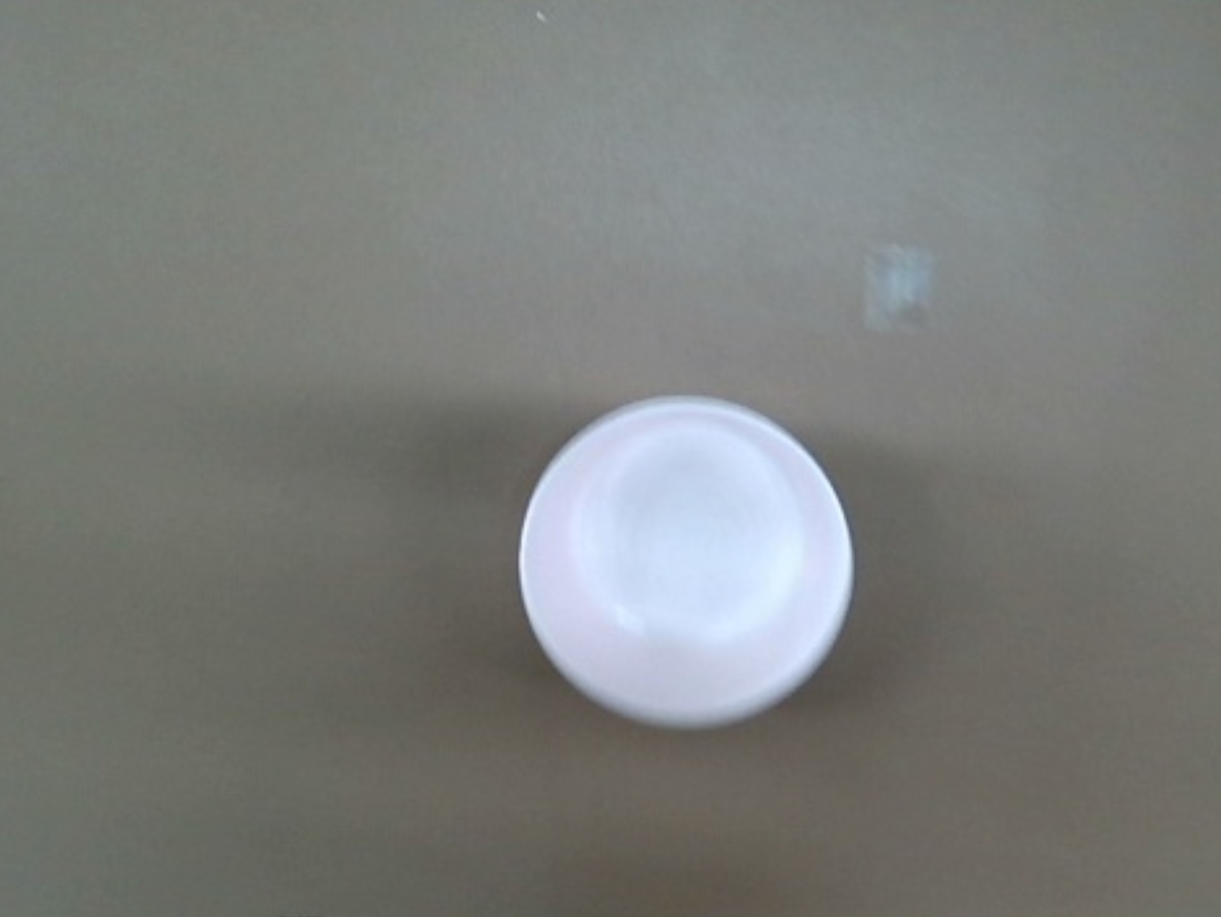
| viewer distance to the pink bowl at pixel (687, 559) | 40.1 cm. |
| the pink bowl at pixel (687, 559) width across | 12.6 cm. |
